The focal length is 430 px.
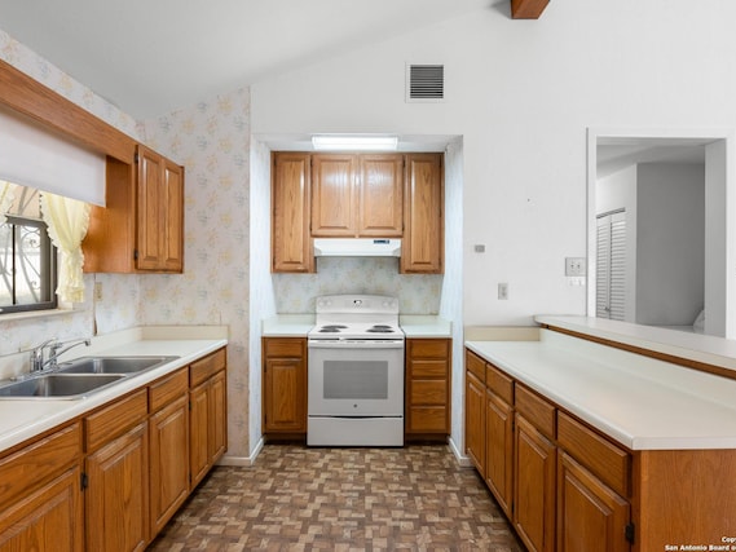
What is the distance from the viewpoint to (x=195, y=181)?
305 cm

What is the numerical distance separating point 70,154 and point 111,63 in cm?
60

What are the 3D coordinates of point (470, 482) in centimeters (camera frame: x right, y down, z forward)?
(66, 135, 284)

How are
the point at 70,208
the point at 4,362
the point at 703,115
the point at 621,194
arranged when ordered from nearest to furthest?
the point at 4,362, the point at 70,208, the point at 703,115, the point at 621,194

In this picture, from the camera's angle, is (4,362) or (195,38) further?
(195,38)

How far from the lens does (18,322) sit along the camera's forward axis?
1991 millimetres

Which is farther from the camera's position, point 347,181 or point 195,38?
point 347,181

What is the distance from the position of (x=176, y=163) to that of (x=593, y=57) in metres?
3.00

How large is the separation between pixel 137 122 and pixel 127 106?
0.23m

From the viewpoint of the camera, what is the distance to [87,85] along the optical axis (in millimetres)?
2452

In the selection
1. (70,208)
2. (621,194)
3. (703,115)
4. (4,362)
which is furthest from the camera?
(621,194)

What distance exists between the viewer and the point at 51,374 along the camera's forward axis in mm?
1980

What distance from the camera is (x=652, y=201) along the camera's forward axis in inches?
180

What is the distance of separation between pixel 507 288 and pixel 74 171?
2683mm

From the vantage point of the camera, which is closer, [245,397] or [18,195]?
[18,195]

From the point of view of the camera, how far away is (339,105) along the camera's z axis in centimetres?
308

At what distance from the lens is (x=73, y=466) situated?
1.47m

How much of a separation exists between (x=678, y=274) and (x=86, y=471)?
5268mm

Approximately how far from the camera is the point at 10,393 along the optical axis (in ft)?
5.86

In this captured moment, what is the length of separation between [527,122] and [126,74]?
8.41ft

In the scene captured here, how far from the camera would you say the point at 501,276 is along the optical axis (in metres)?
3.10

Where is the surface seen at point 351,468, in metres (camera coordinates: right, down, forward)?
(-0.12, 1.34, 3.03)

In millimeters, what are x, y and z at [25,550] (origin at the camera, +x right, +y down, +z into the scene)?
(-992, 793, 1244)
